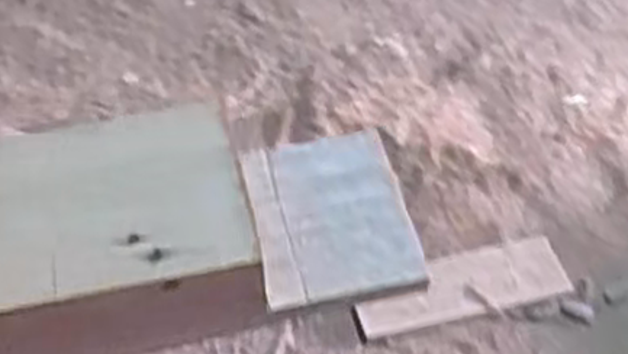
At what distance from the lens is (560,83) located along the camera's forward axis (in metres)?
1.610

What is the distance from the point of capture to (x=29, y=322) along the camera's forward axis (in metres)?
0.525

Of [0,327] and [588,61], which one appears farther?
[588,61]

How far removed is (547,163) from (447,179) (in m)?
0.149

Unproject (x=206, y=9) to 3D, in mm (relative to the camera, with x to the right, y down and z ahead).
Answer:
(-171, -267, 1743)

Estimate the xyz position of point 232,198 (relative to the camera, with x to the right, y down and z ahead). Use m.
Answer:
(-0.039, 0.010, 0.535)

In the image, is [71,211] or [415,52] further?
[415,52]

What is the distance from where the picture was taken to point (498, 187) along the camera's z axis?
1504 mm

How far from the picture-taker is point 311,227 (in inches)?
23.44

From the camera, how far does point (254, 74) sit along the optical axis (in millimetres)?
1674

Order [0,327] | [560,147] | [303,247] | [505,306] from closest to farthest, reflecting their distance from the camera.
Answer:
[0,327] < [303,247] < [505,306] < [560,147]

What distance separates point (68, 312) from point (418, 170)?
41.71 inches

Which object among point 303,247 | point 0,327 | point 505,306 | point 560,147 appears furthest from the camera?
point 560,147

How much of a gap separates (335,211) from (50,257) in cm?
15.8

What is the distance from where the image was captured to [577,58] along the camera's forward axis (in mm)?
1610

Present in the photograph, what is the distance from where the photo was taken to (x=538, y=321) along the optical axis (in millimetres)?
1071

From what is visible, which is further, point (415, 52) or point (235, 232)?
point (415, 52)

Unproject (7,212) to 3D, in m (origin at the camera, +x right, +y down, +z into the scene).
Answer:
(-0.151, 0.018, 0.541)

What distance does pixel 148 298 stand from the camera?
53.4 cm

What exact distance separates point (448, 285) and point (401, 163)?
488 millimetres

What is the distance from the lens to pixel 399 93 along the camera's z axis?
162.7 centimetres

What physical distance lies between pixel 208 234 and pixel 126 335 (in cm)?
8.3

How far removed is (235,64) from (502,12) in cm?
41.3
